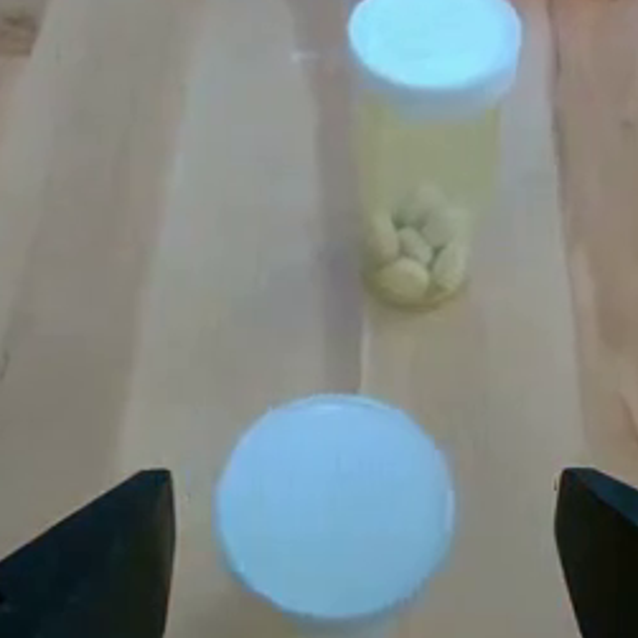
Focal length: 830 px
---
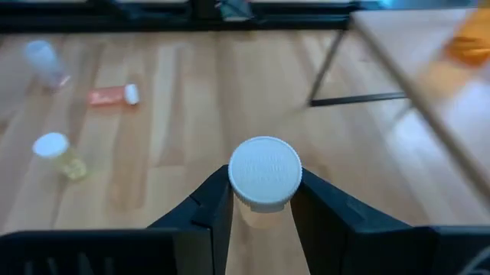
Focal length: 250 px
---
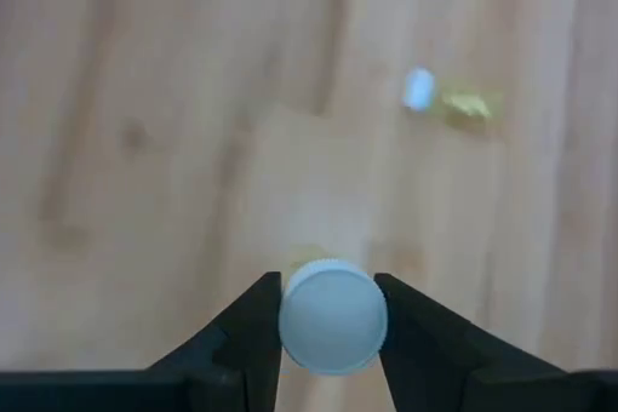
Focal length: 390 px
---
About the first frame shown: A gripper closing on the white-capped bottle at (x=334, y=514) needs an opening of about 0.027 m.
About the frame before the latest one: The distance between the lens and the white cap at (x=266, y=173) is 0.088 m.
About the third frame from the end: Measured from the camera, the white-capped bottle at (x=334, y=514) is 0.091 m away.
